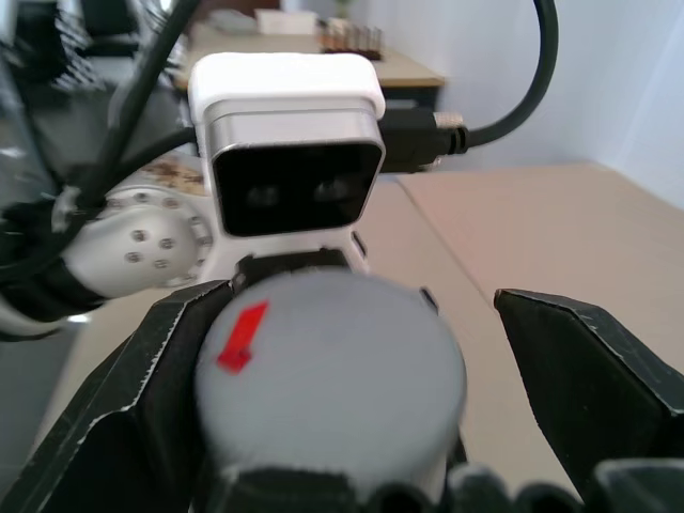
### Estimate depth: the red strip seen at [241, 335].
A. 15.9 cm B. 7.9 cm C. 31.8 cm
B

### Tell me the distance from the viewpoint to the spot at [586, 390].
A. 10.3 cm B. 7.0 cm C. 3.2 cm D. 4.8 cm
B

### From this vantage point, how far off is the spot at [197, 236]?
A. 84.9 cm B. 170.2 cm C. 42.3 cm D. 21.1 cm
D

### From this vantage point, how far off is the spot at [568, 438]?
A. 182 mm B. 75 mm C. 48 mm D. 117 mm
B

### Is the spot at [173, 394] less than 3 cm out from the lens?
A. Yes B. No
B

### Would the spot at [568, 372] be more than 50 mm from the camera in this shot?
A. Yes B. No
A

